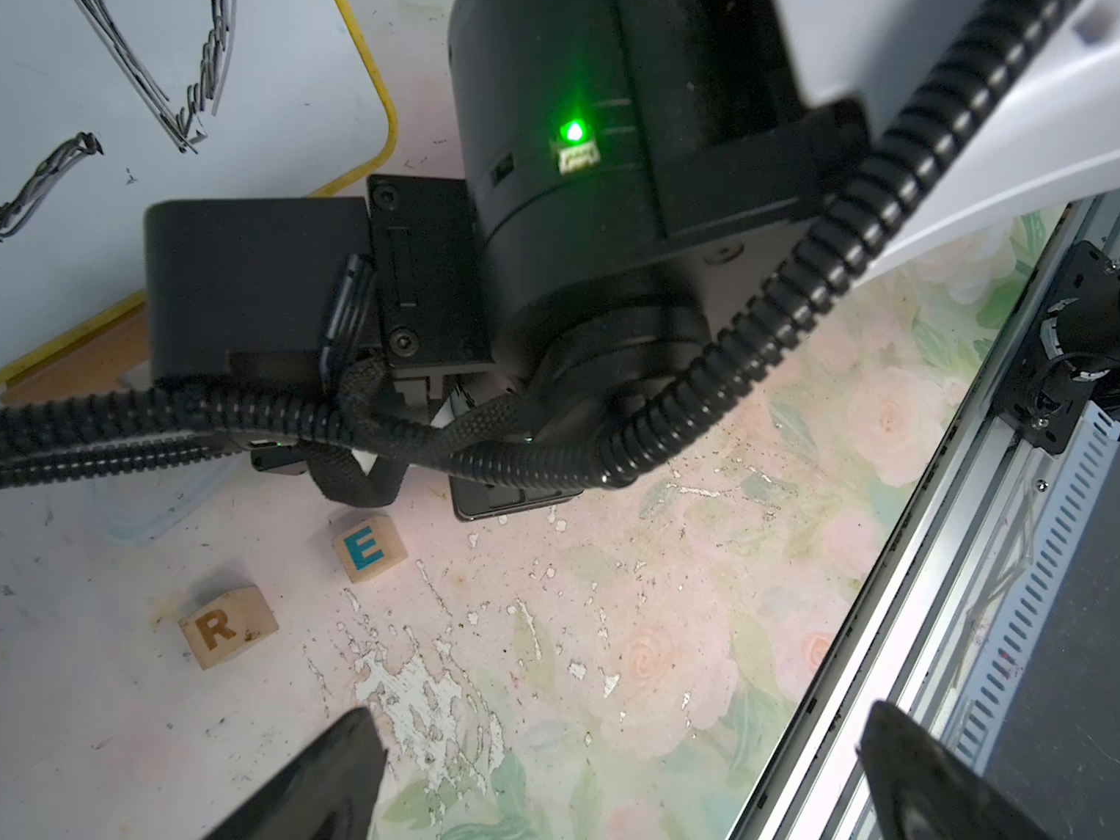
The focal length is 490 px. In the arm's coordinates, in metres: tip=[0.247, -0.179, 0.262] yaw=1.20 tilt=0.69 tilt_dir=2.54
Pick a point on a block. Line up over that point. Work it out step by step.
Block: pixel (227, 627)
Where the gripper would land: (554, 585)
Error right in the picture ≈ -0.184 m
Error up in the picture ≈ -0.013 m
Picture right, in the arm's axes = (cos(yaw), sin(yaw)) = (cos(1.20), sin(1.20)) = (0.362, 0.932)
Picture up, in the arm's axes = (-sin(yaw), cos(yaw)) = (-0.932, 0.362)
Move = error right * picture right + error up * picture up = -0.184 * (0.362, 0.932) + (-0.013) * (-0.932, 0.362) = (-0.054, -0.176) m
Target = tip + move = (0.247, -0.179) + (-0.054, -0.176) = (0.193, -0.355) m
Distance to move = sqrt((-0.054)^2 + (-0.176)^2) = 0.184 m
Lined up to begin with (within 0.02 m)? 0.184 >= 0.02, so no
